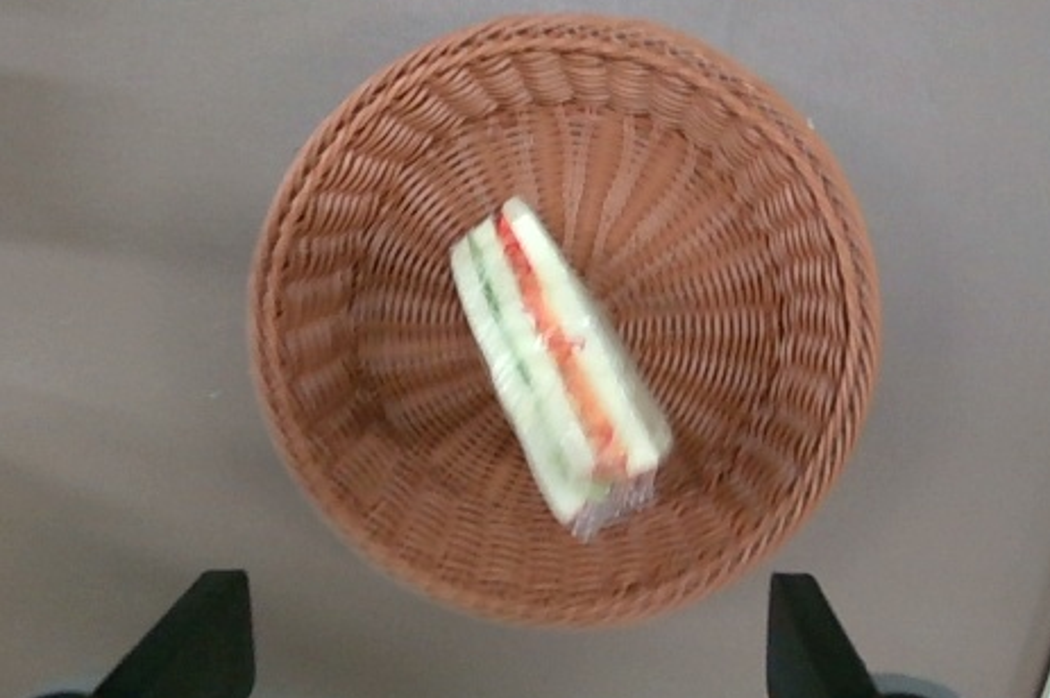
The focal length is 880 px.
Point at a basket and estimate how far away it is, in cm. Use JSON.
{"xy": [375, 499], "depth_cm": 44.5}
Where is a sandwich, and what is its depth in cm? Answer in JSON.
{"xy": [556, 368], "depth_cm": 36.5}
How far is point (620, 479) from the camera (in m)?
0.346
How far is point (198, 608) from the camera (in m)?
0.131
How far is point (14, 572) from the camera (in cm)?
49.3
